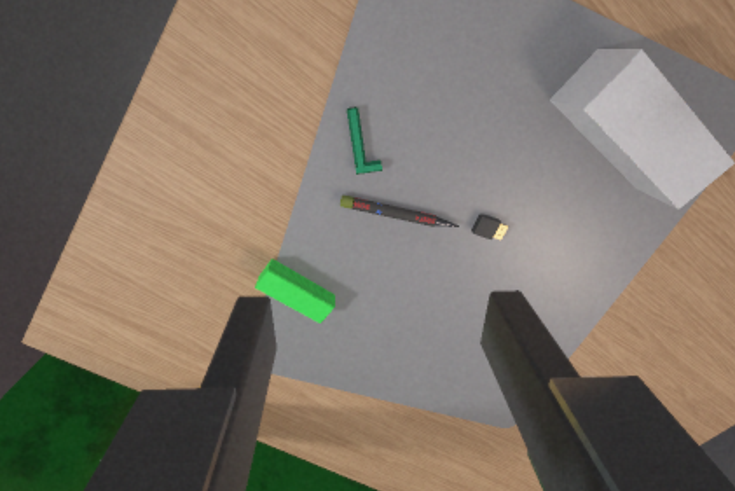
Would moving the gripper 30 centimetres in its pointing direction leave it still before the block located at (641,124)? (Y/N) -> N
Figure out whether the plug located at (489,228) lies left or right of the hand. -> right
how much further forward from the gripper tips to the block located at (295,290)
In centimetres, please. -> roughly 18.4 centimetres
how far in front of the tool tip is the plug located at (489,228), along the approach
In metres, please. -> roughly 0.199 metres
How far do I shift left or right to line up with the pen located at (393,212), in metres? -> 0.029 metres to the right
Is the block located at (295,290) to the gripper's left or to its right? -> left
